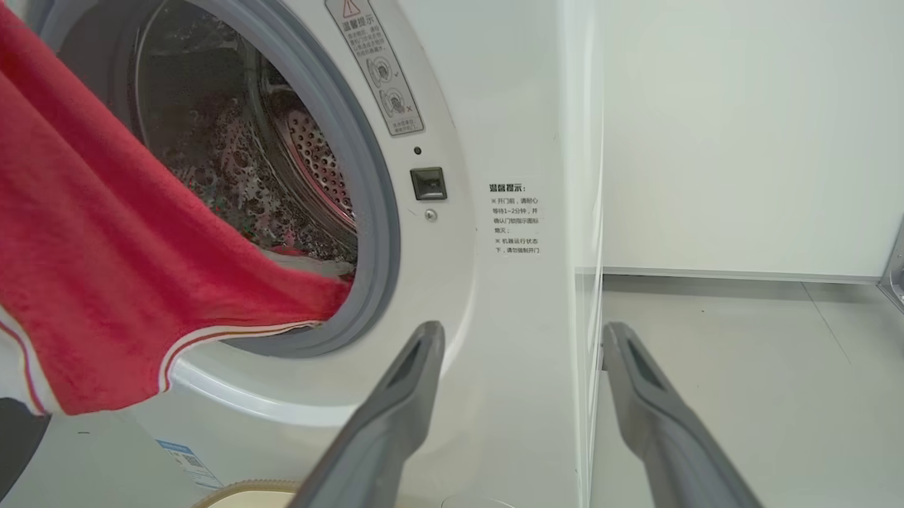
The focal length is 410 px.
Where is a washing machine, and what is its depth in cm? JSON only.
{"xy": [377, 126], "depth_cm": 23.9}
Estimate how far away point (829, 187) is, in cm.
69.6
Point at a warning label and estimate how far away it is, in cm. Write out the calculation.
Position in the image: (512, 198)
Edges: (513, 181), (518, 255)
Apparent size = sqrt((518 - 513)^2 + (255 - 181)^2) = 74 px
Physical size: about 4.3 cm
Depth = focal length * physical size / apparent size = 410 * 4.3 / 74 = 23.8 cm
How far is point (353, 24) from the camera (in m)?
0.211
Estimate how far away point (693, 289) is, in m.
0.900
